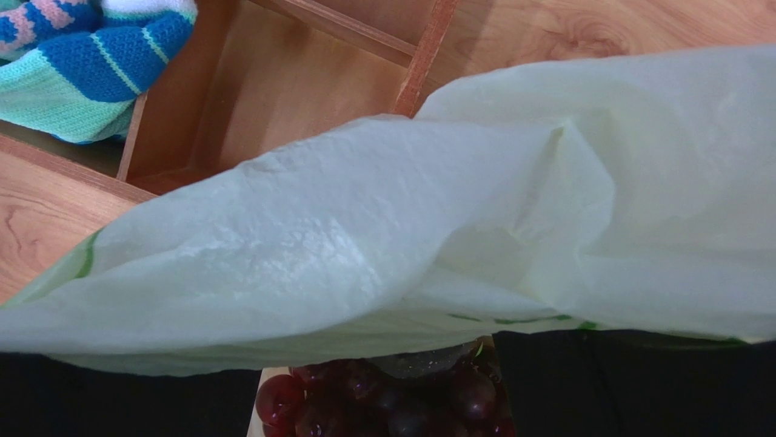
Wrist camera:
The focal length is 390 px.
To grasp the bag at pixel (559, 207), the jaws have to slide right.
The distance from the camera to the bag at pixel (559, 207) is 6.7 cm.
